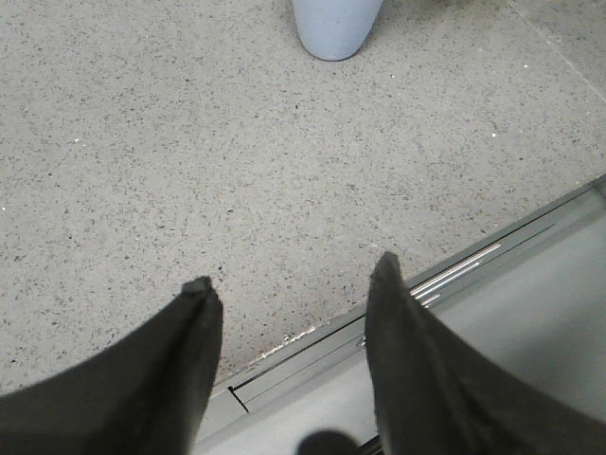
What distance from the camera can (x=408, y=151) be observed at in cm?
35.5

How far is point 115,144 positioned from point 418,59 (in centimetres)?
25.5

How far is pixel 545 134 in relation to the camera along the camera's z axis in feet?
1.211

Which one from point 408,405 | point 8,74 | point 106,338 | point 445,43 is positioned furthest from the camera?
point 445,43

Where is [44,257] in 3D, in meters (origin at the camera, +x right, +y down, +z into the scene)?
(-0.168, 0.033, 0.302)

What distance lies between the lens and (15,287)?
0.293 m

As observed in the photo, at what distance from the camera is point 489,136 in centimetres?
36.5

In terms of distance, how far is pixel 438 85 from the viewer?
38.5 centimetres

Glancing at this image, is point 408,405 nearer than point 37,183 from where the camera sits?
Yes

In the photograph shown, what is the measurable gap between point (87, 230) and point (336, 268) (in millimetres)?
168

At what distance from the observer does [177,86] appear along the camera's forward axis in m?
0.370

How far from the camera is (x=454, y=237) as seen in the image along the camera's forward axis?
0.326 meters

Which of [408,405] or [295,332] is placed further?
[295,332]

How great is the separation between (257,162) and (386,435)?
25.9cm

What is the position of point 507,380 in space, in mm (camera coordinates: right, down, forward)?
(33, 28, 76)

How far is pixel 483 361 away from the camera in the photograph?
0.081 metres

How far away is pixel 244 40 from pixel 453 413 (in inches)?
14.68

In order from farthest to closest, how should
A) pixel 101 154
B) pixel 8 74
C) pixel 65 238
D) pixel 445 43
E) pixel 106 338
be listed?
pixel 445 43, pixel 8 74, pixel 101 154, pixel 65 238, pixel 106 338

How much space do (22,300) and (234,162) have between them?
161 millimetres

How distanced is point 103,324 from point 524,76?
0.374m

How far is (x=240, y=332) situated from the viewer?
0.288m

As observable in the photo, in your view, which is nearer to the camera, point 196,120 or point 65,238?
point 65,238

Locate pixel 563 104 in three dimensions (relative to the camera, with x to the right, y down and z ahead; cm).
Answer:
(21.3, -8.3, 38.3)
